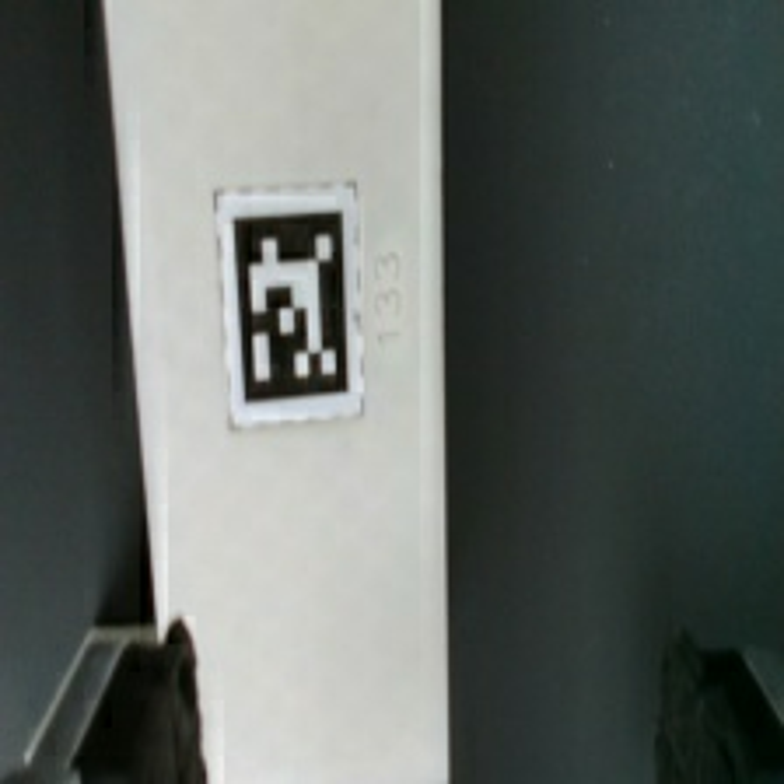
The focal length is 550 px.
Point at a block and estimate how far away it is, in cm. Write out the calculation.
Location: (299, 421)
Edges: (143, 393), (440, 389)
Size in pixels = sqrt((440 - 143)**2 + (393 - 389)**2) = 297 px
Real size ~ 5.6 cm
Distance from the camera = focal length * real size / size in pixels = 550 * 5.6 / 297 = 10.4 cm
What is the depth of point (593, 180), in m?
0.137
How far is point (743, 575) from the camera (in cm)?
15.6
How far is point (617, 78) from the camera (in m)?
0.134
